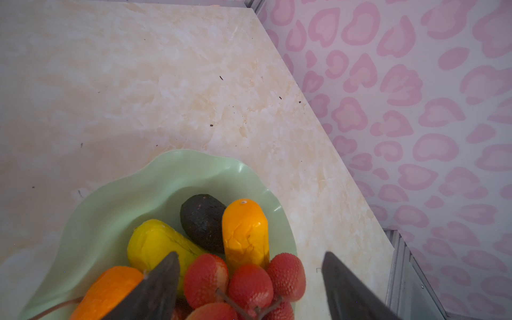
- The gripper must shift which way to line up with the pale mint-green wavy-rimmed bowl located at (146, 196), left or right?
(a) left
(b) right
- (a)
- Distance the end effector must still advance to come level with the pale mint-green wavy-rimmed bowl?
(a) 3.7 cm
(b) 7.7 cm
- (b)
